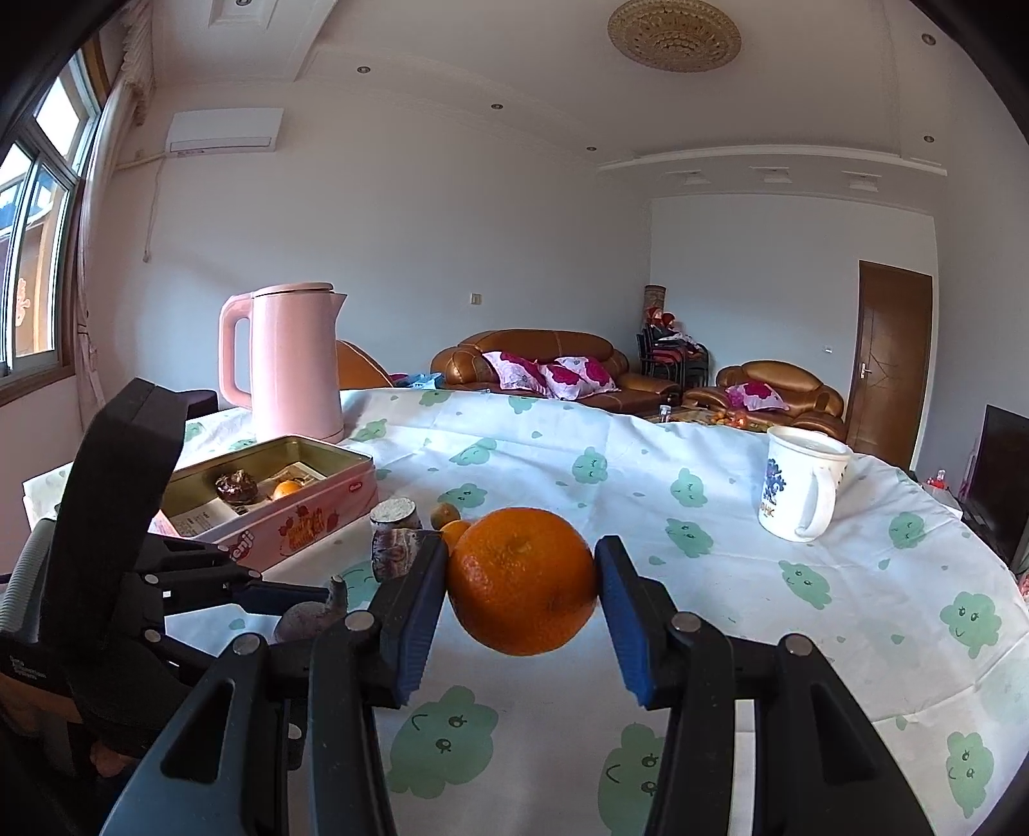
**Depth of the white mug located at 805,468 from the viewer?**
The camera is 29.2 cm from the white mug located at 805,468.

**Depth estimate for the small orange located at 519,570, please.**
The depth is 10.3 cm.

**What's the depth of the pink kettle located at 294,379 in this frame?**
The pink kettle located at 294,379 sits about 46.2 cm away.

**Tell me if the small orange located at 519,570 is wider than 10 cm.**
no

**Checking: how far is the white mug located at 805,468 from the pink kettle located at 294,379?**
59.6 cm

